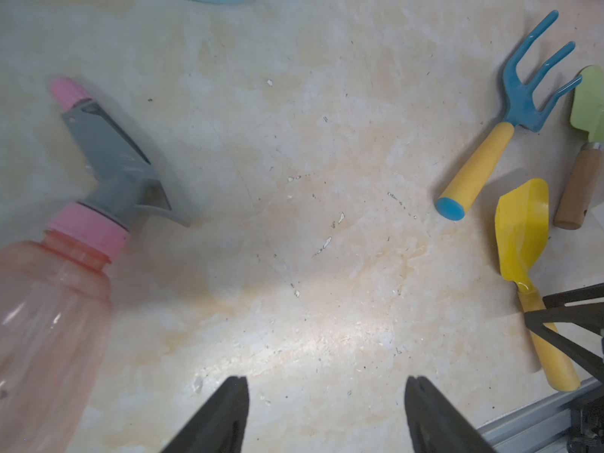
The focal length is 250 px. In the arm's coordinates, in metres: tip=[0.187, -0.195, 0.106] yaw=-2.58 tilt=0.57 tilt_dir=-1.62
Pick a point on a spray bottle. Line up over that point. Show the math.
Spray bottle: pixel (27, 314)
Going straight down, the gripper lands at: (273, 310)
Offset right in the image ≈ -0.113 m
Offset up in the image ≈ 0.020 m
Image right, in the arm's axes = (cos(yaw), sin(yaw)) = (cos(-2.58), sin(-2.58)) = (-0.846, -0.533)
Image up, in the arm's axes = (-sin(yaw), cos(yaw)) = (0.533, -0.846)
Move = offset right * image right + offset up * image up = -0.113 * (-0.846, -0.533) + 0.020 * (0.533, -0.846) = (0.106, 0.043) m
Target = tip + move = (0.187, -0.195) + (0.106, 0.043) = (0.293, -0.152) m
Length of the move = sqrt(0.106^2 + 0.043^2) = 0.114 m
Lined up before moving (within 0.02 m)? 0.114 >= 0.02, so no
